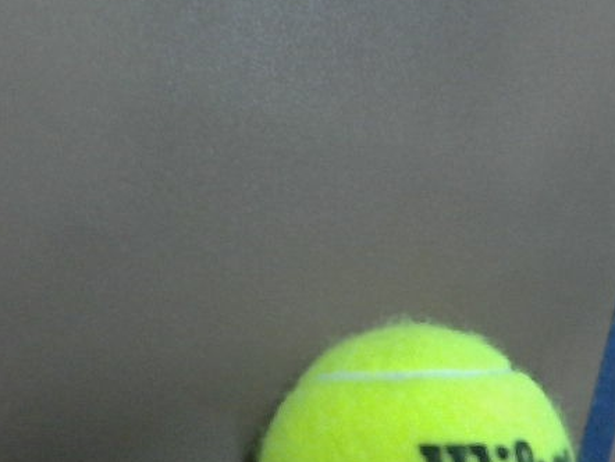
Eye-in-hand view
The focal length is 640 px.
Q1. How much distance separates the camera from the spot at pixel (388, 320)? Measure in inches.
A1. Maybe 6.8 inches.

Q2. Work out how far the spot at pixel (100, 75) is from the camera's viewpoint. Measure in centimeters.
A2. Around 16.0 centimeters.

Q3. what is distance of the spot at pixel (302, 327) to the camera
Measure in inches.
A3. I'd say 6.7 inches.

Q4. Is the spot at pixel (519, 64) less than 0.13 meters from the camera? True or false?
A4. False

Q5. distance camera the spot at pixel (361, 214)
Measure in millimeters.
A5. Approximately 170 millimeters.

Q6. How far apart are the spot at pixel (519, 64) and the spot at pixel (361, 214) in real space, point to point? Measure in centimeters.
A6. Around 6.0 centimeters, point to point.

